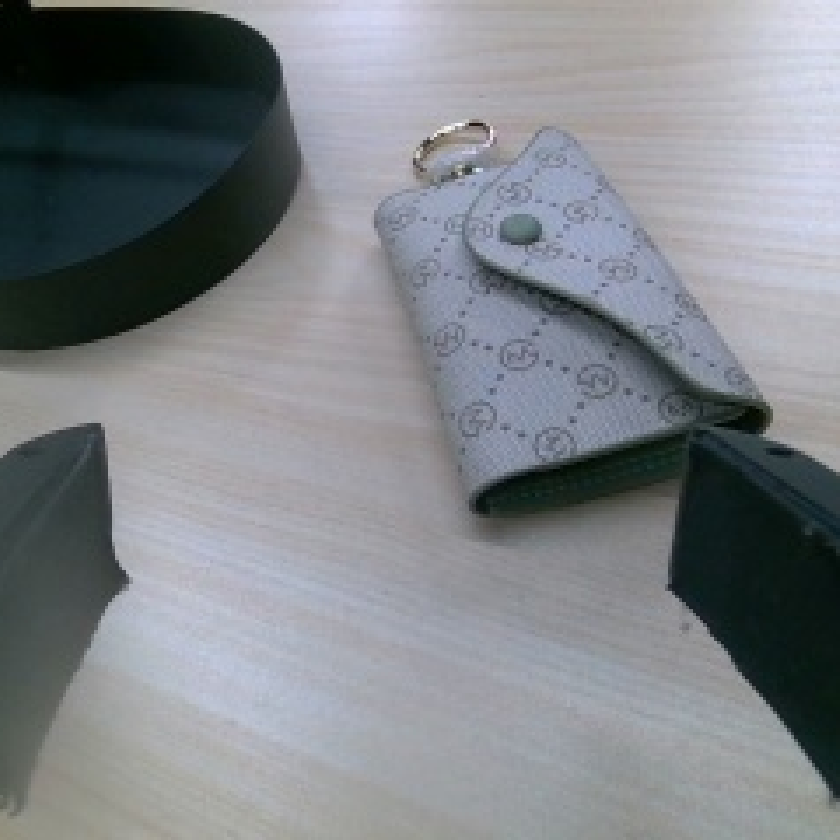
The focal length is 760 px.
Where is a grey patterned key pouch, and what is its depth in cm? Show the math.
Location: (586, 365)
Edges: (429, 362), (678, 278)
Span in pixels = √((678 − 429)² + (362 − 278)²) = 263 px
Actual span ≈ 6.0 cm
Depth = focal length × actual span ÷ span in pixels = 760 × 6.0 ÷ 263 = 17.3 cm
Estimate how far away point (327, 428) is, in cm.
19.8
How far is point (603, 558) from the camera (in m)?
0.163
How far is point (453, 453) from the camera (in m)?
0.175
